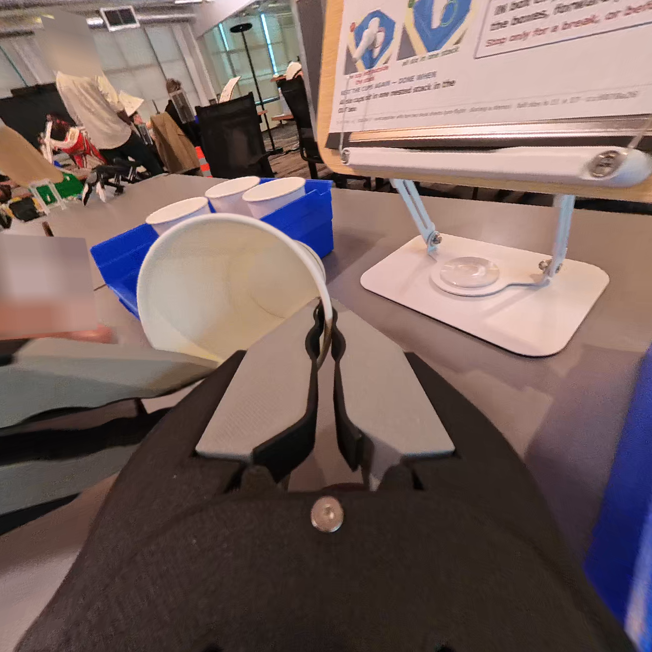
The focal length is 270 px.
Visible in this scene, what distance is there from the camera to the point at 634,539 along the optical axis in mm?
114

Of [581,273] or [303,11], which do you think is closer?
[581,273]

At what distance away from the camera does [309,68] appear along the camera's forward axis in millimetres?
718

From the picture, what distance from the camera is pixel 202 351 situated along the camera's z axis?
158 millimetres

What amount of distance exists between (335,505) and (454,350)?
0.23m

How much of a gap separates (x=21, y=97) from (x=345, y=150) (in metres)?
7.93

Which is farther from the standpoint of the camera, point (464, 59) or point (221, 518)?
point (464, 59)

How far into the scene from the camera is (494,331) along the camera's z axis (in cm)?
25.8

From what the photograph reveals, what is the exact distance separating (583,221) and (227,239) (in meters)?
0.47

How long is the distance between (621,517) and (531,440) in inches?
2.23

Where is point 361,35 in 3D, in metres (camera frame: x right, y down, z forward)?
(0.031, -0.254, 0.239)

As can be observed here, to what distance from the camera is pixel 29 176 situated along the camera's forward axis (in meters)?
1.30

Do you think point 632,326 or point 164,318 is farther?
point 632,326

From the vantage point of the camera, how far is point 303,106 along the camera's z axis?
7.896 feet

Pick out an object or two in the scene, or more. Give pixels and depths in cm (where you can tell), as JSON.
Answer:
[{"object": "blue bin", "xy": [303, 225], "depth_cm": 37.7}, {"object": "instruction board", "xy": [494, 70], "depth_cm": 17.3}, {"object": "white paper cup", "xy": [225, 289], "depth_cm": 16.5}, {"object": "grey table", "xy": [476, 398]}]

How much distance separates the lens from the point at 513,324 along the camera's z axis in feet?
0.85

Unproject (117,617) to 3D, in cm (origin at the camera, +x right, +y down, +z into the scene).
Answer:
(-2.9, 4.1, 3.8)

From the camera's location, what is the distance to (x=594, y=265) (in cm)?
30.3
